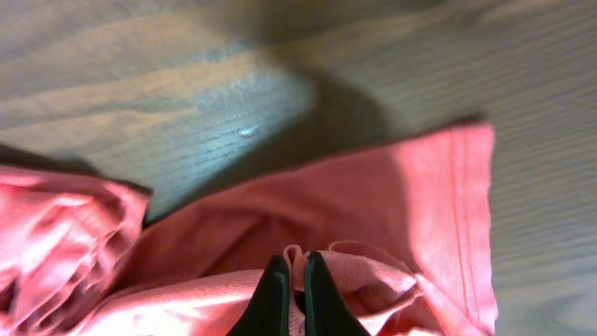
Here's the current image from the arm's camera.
Q1. The spot at pixel (341, 76) is how far from the camera?
A1. 14.7 centimeters

Q2. I want to know how far the spot at pixel (144, 244) is from the camera.
A2. 17.8 centimeters

Q3. I need to know: is the spot at pixel (90, 168) over 39 centimeters from the camera? (Y/N)
A3. N

Q4. I'd like to know the distance between the spot at pixel (283, 141) and the spot at pixel (90, 168).
A4. 10.9 centimeters

Q5. What's the straight distance from the spot at pixel (463, 22) over to the spot at pixel (144, 244)?
A5. 20.4 centimeters

Q6. How far does the spot at pixel (311, 125) lie from the point of view of this shot?
A6. 15.7 centimeters

Q7. The spot at pixel (260, 86) from the spot at pixel (311, 125), distance?
A7. 3.2 centimeters

